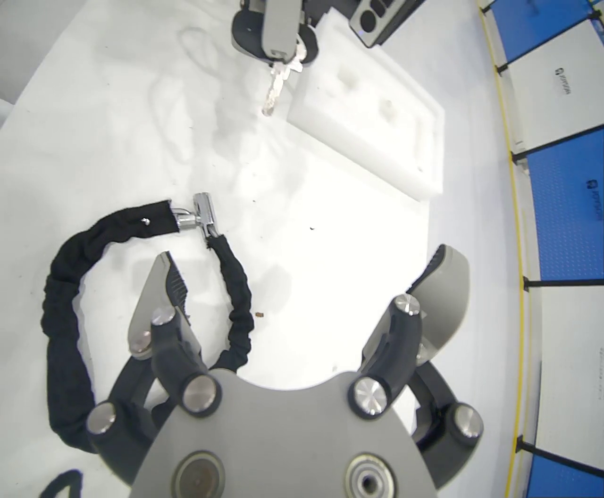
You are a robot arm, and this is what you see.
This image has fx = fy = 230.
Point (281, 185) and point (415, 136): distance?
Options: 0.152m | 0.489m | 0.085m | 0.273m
0.273m
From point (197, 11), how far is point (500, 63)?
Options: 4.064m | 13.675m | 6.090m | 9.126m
4.064m
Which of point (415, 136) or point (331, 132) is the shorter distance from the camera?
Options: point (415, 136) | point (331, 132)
point (331, 132)
